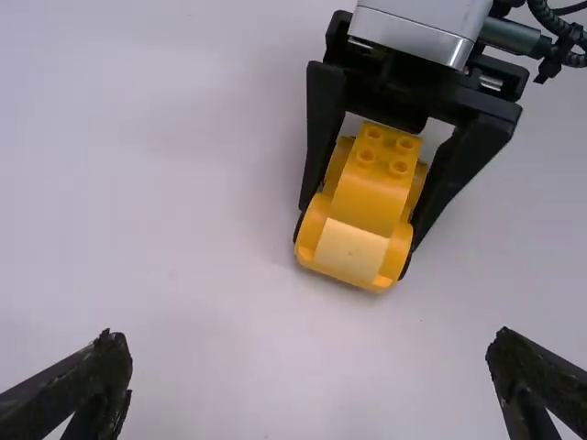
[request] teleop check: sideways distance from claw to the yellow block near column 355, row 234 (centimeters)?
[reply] 2.5 centimeters to the right.
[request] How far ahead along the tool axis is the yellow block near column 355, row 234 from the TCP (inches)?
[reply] 3.2 inches.
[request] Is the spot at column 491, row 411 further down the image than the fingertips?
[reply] Yes.
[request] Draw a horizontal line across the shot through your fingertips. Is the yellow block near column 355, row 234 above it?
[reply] Yes.
